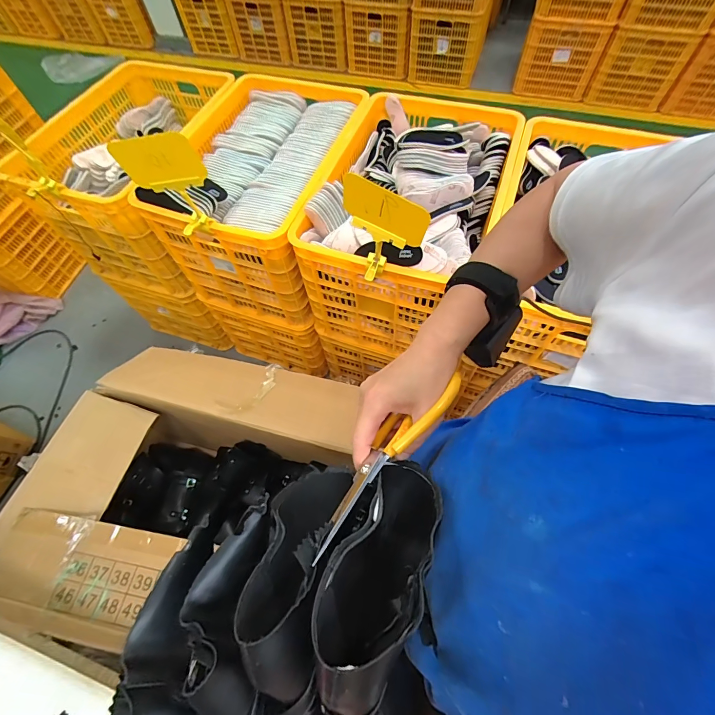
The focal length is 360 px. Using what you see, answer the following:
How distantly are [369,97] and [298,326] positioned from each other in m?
0.67

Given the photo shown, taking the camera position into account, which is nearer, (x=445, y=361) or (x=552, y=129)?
(x=445, y=361)

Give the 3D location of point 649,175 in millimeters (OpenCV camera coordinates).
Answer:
(169, -105, 207)

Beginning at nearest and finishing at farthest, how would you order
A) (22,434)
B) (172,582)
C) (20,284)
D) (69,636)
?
(172,582) → (69,636) → (22,434) → (20,284)

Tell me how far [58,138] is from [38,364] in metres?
0.91

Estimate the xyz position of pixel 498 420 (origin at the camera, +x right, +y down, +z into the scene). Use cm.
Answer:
(10.6, 4.7, 26.8)

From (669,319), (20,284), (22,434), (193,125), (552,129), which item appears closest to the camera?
(669,319)

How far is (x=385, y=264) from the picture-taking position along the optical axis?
696mm

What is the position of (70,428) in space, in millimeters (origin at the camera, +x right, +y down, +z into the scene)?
(-547, 136, 682)

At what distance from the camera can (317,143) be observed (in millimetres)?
987

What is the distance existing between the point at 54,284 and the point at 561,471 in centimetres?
211.8

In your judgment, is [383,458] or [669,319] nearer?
[669,319]

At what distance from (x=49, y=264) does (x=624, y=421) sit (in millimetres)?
2107

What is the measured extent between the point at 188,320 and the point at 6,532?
0.85m

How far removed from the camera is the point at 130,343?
1.52 meters

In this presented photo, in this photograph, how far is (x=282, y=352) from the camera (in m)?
1.30

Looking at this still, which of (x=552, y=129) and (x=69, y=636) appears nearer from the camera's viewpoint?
(x=69, y=636)

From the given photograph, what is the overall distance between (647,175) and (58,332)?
2.05 m

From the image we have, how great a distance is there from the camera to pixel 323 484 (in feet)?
1.11

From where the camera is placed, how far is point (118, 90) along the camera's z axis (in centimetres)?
117.0

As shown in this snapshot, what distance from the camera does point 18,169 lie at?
0.94 metres

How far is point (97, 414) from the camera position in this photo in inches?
27.59

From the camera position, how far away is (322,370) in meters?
1.42
